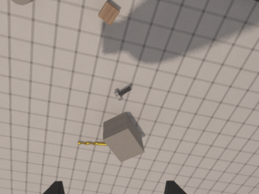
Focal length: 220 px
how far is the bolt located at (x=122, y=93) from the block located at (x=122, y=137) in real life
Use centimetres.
Around 8 cm.

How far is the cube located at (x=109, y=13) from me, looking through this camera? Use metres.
Around 0.30 m.

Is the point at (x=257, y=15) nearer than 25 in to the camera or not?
Yes.

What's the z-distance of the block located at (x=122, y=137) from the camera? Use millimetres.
Around 381 mm.

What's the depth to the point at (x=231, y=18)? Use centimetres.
Around 35 cm.

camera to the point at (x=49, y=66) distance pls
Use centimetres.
Around 36 cm.

